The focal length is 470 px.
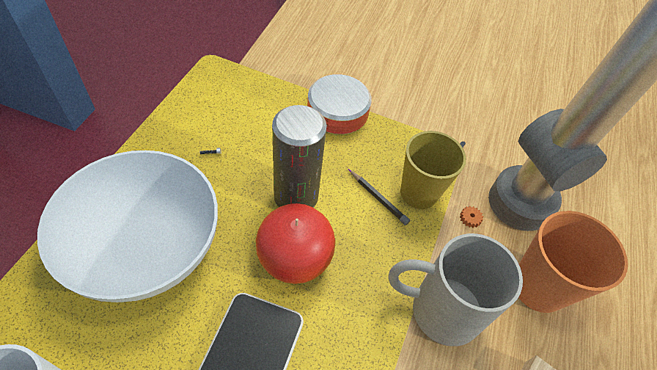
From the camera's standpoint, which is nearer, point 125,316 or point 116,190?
point 125,316

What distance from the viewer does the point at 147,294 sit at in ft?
1.404

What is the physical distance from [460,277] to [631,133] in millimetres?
383

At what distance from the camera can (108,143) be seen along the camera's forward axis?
1.692 metres

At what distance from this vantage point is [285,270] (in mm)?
455

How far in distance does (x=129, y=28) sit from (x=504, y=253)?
2.058 metres

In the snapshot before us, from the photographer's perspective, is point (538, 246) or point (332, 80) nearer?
point (538, 246)

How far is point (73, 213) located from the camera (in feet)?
1.625

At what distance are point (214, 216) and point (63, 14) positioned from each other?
2060mm

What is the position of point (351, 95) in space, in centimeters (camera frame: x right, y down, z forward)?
(3.1, -11.8, 62.3)

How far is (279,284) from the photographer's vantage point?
0.502 m

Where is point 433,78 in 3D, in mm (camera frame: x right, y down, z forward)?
(159, -161, 711)

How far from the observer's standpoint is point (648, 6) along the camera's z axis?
1.208ft

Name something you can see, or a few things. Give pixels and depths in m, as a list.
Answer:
- cup (432, 161): 0.569 m
- pencil (381, 199): 0.565 m
- can (340, 103): 0.613 m

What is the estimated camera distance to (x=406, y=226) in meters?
0.556

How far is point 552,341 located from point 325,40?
0.519 meters

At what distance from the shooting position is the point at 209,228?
497mm

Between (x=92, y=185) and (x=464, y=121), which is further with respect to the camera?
(x=464, y=121)
